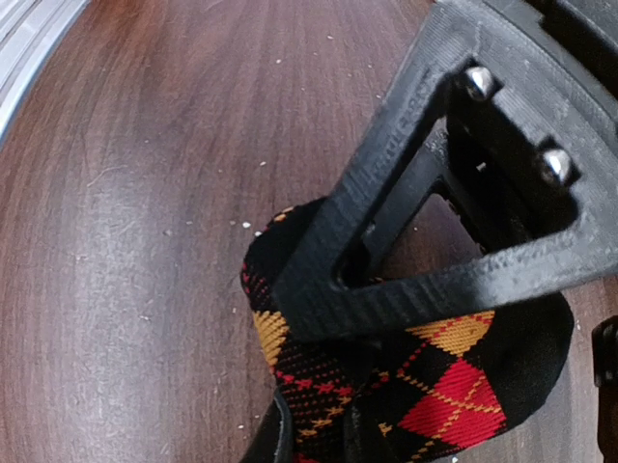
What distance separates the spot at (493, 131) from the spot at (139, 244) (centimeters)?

It's about 11.3 centimeters.

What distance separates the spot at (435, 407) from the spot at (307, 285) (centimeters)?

It's about 8.0 centimeters.

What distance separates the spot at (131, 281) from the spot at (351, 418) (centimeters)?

It's about 8.3 centimeters.

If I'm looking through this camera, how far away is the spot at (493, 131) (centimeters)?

Looks like 5.6 centimeters.

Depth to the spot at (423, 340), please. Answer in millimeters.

The spot at (423, 340) sits about 114 millimeters away.

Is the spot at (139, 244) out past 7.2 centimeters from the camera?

Yes

